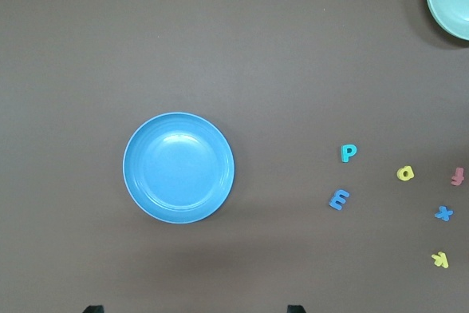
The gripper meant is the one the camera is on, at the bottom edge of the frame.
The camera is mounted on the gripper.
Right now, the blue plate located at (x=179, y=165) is 423 millimetres from the gripper tips.
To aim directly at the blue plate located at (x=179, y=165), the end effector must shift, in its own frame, up.
